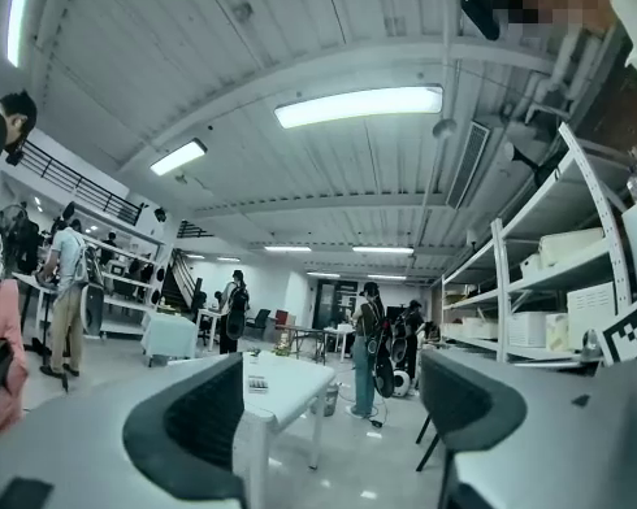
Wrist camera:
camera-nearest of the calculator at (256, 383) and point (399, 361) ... the calculator at (256, 383)
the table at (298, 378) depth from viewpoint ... 0.95 m
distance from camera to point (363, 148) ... 1.98 m
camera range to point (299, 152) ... 2.23 m
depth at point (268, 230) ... 4.88 m
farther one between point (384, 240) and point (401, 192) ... point (384, 240)
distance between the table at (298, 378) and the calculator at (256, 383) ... 0.28 m
